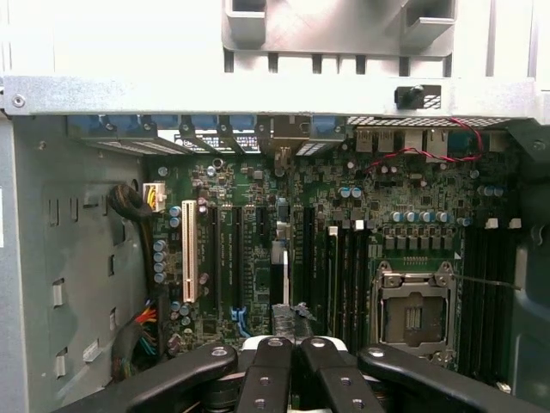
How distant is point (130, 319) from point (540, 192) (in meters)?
0.341

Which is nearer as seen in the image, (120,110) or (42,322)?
(120,110)

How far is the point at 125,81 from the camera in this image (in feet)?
0.456

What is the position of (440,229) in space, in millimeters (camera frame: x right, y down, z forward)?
(147, 17, 298)

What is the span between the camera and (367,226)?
0.278 meters

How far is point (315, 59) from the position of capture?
0.999 feet

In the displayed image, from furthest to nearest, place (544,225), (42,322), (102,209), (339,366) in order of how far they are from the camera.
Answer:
1. (544,225)
2. (102,209)
3. (42,322)
4. (339,366)

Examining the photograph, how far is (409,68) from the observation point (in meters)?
0.305

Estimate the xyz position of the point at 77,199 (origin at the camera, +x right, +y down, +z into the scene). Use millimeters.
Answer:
(-114, -7, 195)

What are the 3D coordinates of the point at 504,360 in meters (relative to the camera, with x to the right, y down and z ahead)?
(0.211, 0.137, 0.305)

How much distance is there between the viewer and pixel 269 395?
77mm

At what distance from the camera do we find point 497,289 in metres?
0.301

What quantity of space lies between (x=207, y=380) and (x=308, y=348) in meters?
0.033

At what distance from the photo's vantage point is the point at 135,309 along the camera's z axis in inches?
10.94

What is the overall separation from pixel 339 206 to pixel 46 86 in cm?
22.2

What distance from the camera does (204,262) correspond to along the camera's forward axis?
297 millimetres

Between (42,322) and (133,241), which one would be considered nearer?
(42,322)

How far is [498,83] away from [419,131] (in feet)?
0.407

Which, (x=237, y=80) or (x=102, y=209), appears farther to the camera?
(x=102, y=209)

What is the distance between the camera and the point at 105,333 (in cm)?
22.8

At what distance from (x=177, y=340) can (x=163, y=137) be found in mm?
191

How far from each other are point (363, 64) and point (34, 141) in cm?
26.3

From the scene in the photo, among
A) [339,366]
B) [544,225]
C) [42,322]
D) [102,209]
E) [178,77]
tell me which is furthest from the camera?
[544,225]
